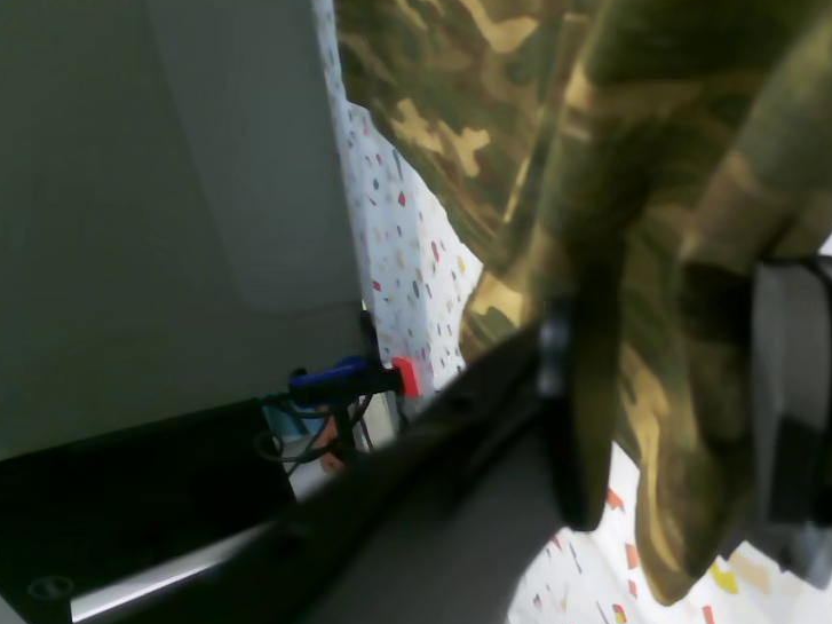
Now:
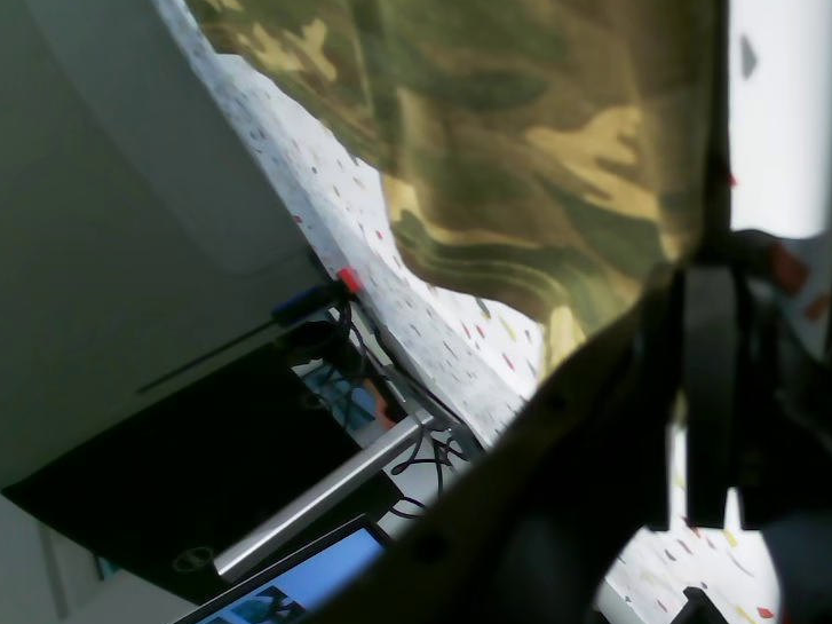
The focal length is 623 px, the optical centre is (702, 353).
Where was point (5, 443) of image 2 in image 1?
out of view
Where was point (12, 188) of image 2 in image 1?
out of view
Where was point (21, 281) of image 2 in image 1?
out of view
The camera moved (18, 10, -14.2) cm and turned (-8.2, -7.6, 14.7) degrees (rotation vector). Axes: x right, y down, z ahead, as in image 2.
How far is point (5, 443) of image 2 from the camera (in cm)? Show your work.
In image 1: out of view, so can't triangulate
Estimated depth ≈ 64.3 cm
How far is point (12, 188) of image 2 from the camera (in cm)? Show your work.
In image 1: out of view, so can't triangulate
Estimated depth ≈ 56.9 cm
